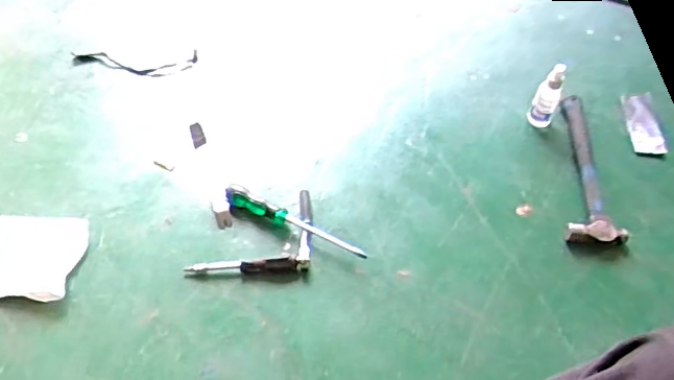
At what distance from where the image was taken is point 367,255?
3.194 feet

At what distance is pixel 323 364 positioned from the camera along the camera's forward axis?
86.9cm

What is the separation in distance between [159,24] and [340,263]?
0.686m

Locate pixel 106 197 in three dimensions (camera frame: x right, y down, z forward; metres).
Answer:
(-0.383, 0.013, 1.013)

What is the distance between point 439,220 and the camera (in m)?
1.024

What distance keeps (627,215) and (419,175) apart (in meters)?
0.358

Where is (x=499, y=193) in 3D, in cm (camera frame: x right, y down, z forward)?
(28.4, 0.6, 106.5)

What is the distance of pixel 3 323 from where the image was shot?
0.886m

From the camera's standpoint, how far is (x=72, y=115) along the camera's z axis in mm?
1110

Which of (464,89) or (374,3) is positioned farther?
(374,3)

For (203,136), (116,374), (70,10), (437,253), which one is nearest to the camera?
(116,374)

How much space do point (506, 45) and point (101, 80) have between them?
0.826 m

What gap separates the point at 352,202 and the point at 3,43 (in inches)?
30.37

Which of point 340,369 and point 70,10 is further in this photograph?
point 70,10

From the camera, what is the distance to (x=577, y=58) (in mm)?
1238

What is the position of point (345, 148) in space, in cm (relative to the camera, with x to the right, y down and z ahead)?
(1.6, -7.6, 112.3)

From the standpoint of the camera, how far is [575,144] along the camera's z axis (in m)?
1.112

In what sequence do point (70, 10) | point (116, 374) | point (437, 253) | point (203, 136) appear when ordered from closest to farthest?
point (116, 374)
point (437, 253)
point (203, 136)
point (70, 10)

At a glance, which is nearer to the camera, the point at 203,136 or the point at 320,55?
the point at 203,136

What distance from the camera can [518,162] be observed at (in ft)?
3.654

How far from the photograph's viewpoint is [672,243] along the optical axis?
1.011 m

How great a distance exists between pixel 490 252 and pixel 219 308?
44.2 cm

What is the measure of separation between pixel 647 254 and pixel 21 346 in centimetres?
97.4
